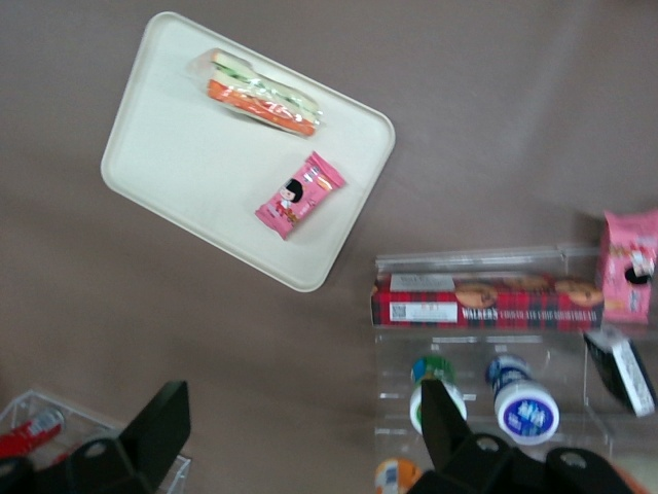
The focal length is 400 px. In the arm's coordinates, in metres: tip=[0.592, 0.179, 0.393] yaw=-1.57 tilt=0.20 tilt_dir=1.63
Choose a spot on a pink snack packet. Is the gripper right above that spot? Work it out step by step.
Pink snack packet: at (316, 179)
Where the gripper would land: (384, 245)
Gap right in the image ≈ -0.085 m
Gap up in the image ≈ 0.091 m
Image right, in the arm's axes = (cos(yaw), sin(yaw)) = (cos(-1.57), sin(-1.57)) = (0.001, -1.000)
Image up, in the arm's axes = (-sin(yaw), cos(yaw)) = (1.000, 0.001)
Move = gap right · image right + gap up · image up = -0.085 · (0.001, -1.000) + 0.091 · (1.000, 0.001) = (0.091, 0.085) m
Target = tip + move = (0.592, 0.179) + (0.091, 0.085) = (0.683, 0.264) m
Distance to move = √(0.091² + 0.085²) = 0.125 m
Lined up (within 0.02 m)? 0.125 ≥ 0.02, so no
